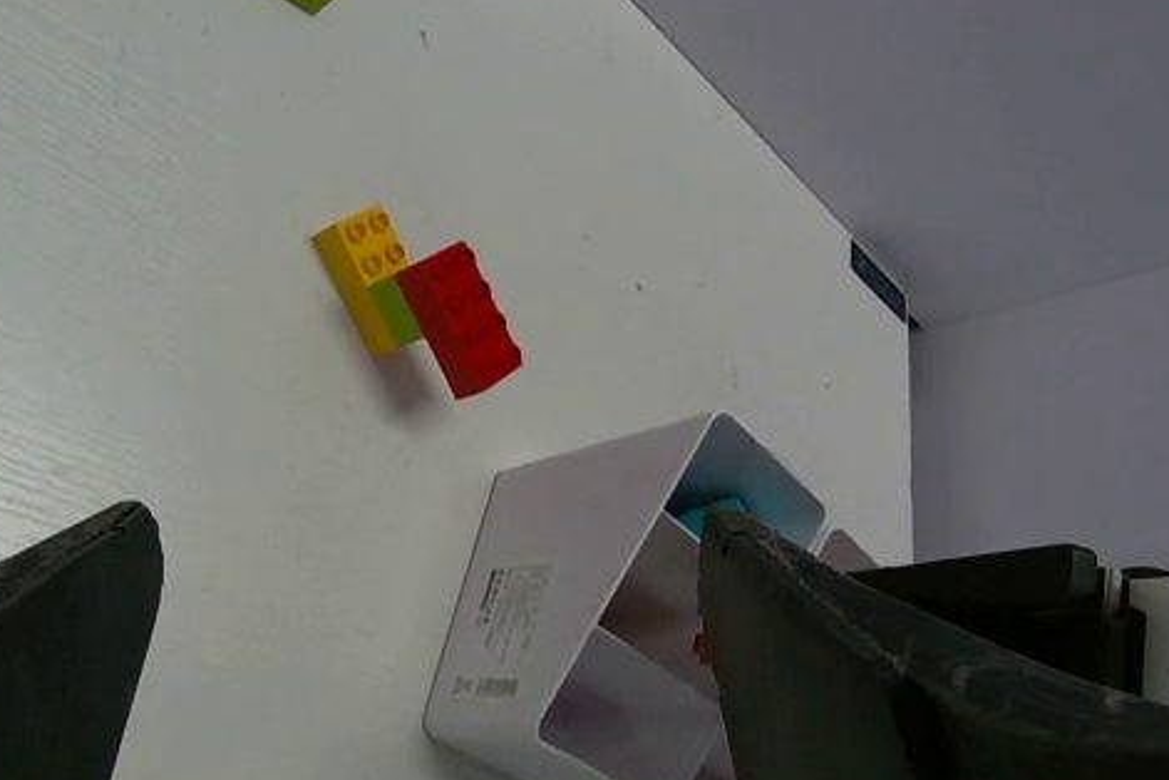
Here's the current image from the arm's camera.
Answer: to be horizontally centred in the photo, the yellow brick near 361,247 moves right.
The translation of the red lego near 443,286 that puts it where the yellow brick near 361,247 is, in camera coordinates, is 0.038 m to the left, 0.021 m up and 0.023 m forward.
